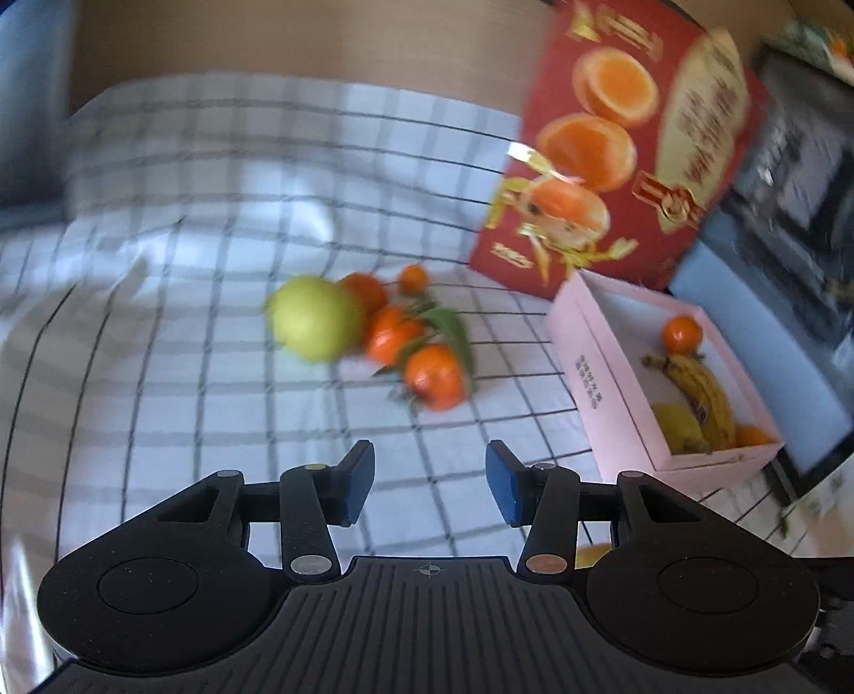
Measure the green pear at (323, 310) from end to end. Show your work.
True size ≈ 5.3 cm
Edges: (288, 348), (343, 289)
Apparent size = √((343 - 288)² + (348 - 289)²) = 81 px
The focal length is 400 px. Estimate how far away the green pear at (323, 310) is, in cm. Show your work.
Depth = focal length × true size / apparent size = 400 × 5.3 / 81 = 26.2 cm
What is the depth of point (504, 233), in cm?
37.9
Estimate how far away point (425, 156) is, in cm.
37.0
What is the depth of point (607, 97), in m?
0.268
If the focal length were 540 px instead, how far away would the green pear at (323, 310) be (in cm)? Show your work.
Depth = focal length × true size / apparent size = 540 × 5.3 / 81 = 35.3 cm
